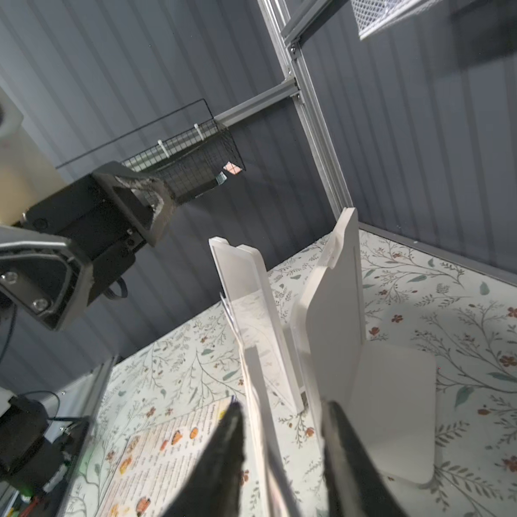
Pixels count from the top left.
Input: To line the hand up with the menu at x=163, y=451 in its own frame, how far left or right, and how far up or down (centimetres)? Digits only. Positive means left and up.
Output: (18.4, -34.5)
